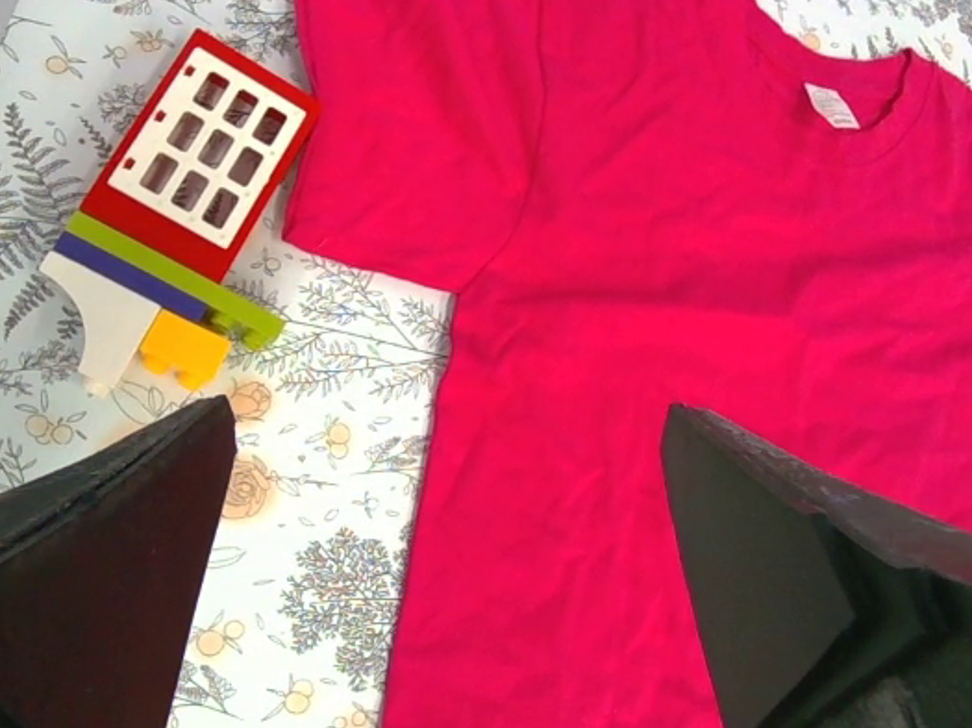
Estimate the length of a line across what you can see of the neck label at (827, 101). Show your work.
Actual size ≈ 4.3 cm
Opposite edges: (809, 83), (855, 129)
Size in pixels = √((855 - 809)² + (129 - 83)²) = 65 px
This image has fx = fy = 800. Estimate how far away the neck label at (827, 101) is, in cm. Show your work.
Depth = focal length · actual size / size in pixels = 800 · 4.3 / 65 = 52.9 cm
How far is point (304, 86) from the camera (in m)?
0.391
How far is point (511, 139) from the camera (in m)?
0.421
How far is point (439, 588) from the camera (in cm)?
38.0
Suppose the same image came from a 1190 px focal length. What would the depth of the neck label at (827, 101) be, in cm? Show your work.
Depth = focal length · actual size / size in pixels = 1190 · 4.3 / 65 = 78.7 cm
